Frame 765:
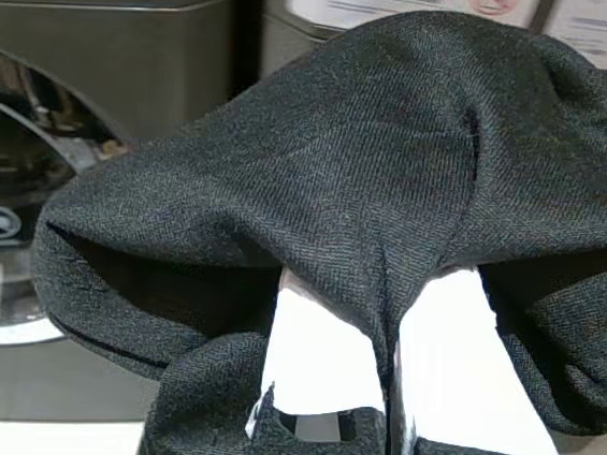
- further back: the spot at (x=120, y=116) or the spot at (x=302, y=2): The spot at (x=120, y=116).
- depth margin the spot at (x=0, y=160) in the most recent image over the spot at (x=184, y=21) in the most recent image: 13.0 cm.
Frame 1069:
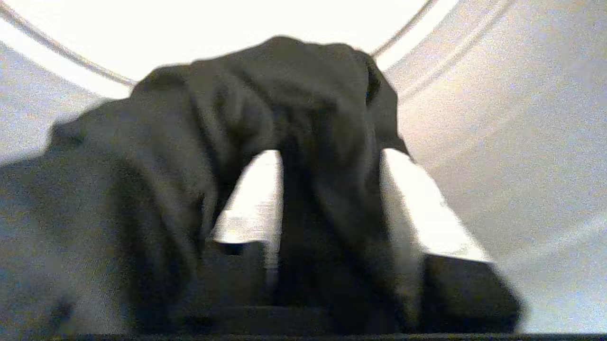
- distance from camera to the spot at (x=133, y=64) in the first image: 64.6 cm.
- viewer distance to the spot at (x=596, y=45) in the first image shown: 57.4 cm.
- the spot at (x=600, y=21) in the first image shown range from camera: 55.8 cm.
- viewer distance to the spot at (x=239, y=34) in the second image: 41.5 cm.
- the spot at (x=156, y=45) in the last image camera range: 41.6 cm.
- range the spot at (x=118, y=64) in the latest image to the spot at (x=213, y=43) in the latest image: 13.0 cm.
